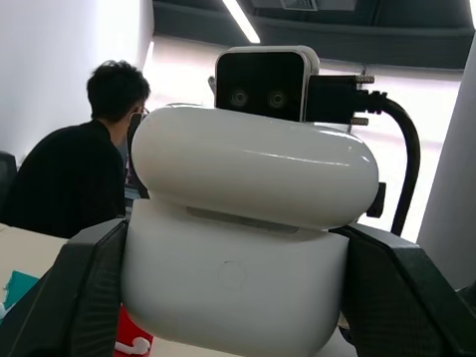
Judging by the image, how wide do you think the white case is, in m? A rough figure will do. 0.05m.
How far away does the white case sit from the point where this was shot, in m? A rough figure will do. 0.09m.
